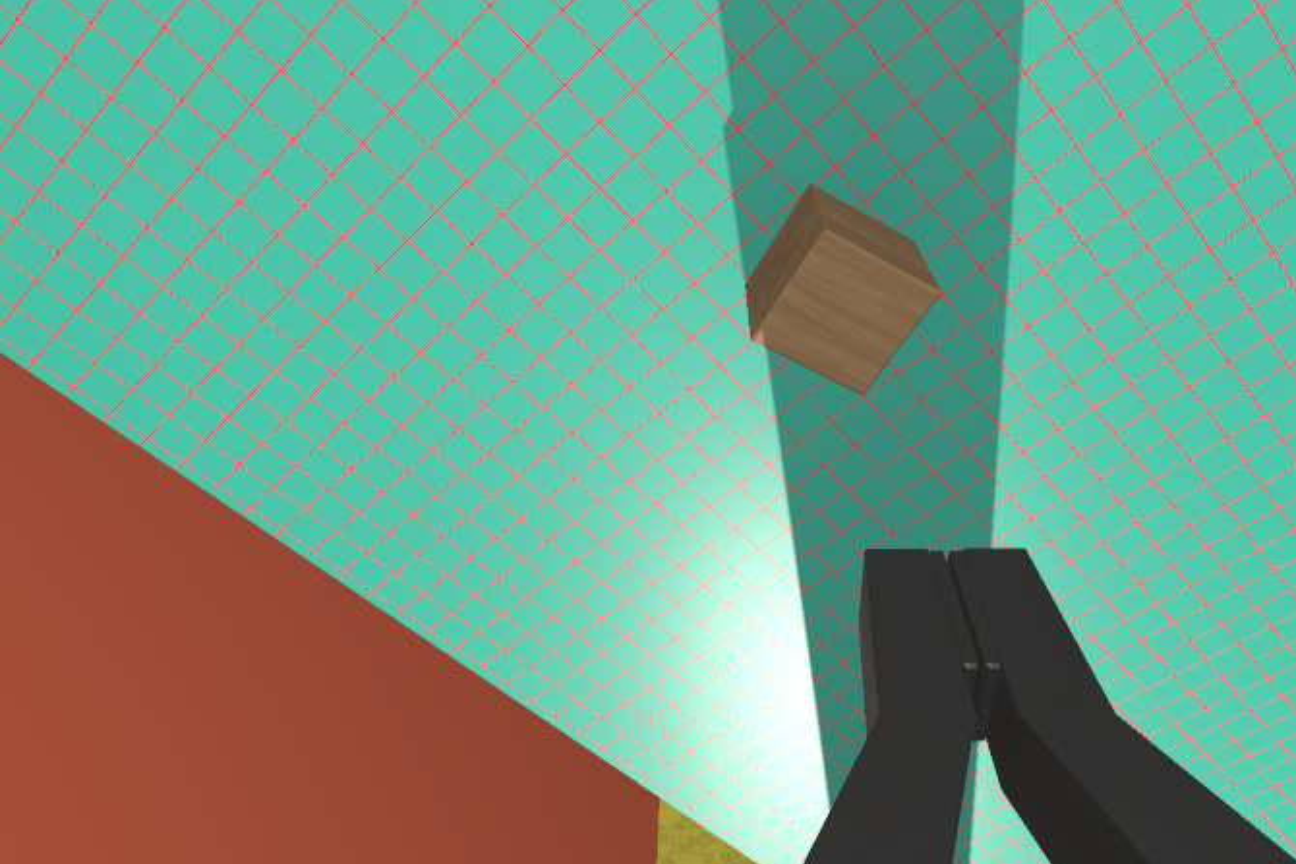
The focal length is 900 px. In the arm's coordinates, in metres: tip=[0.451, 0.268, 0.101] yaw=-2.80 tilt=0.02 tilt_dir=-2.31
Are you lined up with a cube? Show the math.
Cube: at (838, 290)
Spot straight below the gripper: (859, 337)
Error right in the image ~ -0.005 m
Error up in the image ~ 0.011 m
Image right, in the arm's axes = (cos(yaw), sin(yaw)) = (cos(-2.80), sin(-2.80)) = (-0.942, -0.335)
Image up, in the arm's axes = (-sin(yaw), cos(yaw)) = (0.335, -0.942)
Move = error right * image right + error up * image up = -0.005 * (-0.942, -0.335) + 0.011 * (0.335, -0.942) = (0.008, -0.009) m
Target = tip + move = (0.451, 0.268) + (0.008, -0.009) = (0.459, 0.259) m
Distance to move = sqrt(0.008**2 + (-0.009)**2) = 0.012 m
Lined up (within 0.02 m)? 0.012 < 0.02, so yes
